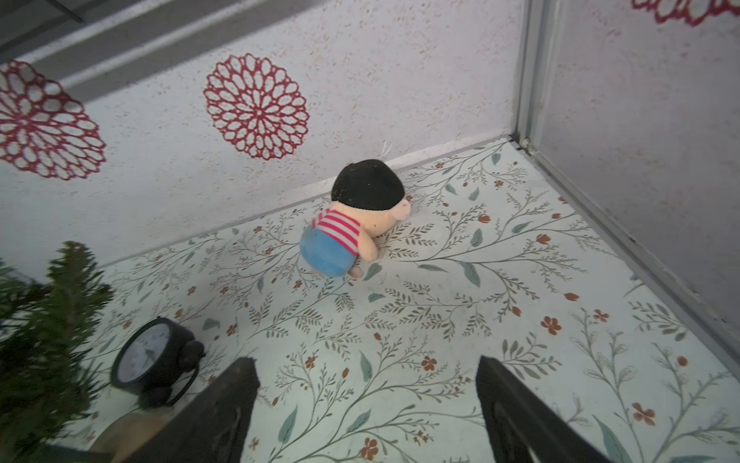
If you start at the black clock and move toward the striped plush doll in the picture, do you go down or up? Up.
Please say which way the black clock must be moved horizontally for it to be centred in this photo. Right.
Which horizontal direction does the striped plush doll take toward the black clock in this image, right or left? Left.
